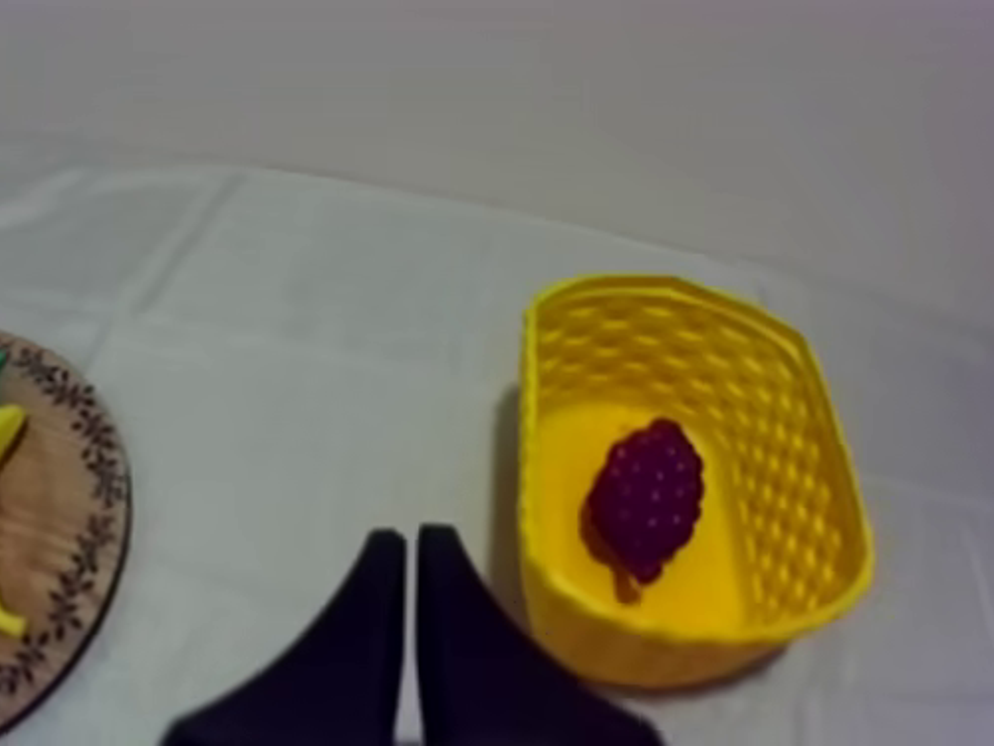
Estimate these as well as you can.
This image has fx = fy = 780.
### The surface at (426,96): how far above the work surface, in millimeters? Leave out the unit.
83

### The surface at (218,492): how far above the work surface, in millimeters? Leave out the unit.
0

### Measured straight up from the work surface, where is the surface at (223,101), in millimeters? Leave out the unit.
53

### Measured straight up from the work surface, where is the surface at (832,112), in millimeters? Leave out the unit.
152

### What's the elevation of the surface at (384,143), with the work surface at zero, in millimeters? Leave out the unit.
37

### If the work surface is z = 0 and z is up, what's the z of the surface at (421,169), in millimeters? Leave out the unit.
20

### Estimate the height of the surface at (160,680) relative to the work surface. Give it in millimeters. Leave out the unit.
0

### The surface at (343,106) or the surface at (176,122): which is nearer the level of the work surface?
surface at (176,122)

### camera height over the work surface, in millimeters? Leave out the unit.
370

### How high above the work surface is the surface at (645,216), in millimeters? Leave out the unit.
20

